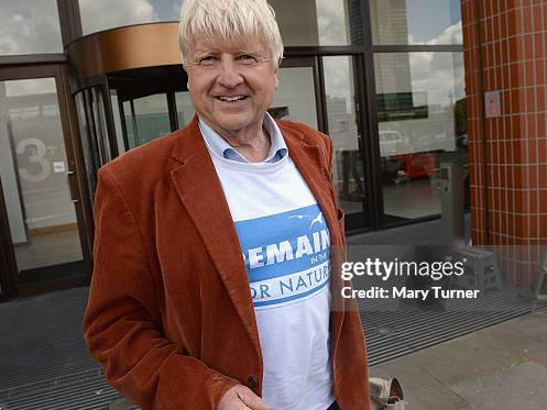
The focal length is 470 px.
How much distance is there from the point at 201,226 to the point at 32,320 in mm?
4126

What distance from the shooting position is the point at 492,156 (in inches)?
169

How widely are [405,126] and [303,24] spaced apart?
2060 mm

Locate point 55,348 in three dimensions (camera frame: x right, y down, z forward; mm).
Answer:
(-1741, 1151, 3742)

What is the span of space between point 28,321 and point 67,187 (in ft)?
4.73

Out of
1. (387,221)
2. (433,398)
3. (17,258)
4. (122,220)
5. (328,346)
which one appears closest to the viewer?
(122,220)

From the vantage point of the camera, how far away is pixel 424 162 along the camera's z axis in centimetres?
698

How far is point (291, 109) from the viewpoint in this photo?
6161 millimetres

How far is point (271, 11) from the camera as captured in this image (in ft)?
3.60

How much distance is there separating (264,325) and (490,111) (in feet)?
12.6

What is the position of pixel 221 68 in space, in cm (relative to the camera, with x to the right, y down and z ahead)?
(-11, -30, 104)

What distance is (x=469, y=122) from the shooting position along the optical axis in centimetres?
447

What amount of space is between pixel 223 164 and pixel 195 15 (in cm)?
33

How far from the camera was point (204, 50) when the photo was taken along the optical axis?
1024 millimetres

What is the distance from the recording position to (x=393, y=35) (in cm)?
649

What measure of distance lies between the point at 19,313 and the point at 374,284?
3856 millimetres

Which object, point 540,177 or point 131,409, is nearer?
point 131,409

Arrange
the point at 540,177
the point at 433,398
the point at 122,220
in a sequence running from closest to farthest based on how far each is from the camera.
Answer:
the point at 122,220 < the point at 433,398 < the point at 540,177

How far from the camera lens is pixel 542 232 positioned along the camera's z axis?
4.02 meters

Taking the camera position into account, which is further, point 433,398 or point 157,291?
point 433,398

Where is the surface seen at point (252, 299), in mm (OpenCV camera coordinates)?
(-47, 211, 1051)

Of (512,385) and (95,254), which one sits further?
(512,385)

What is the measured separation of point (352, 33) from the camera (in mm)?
6290
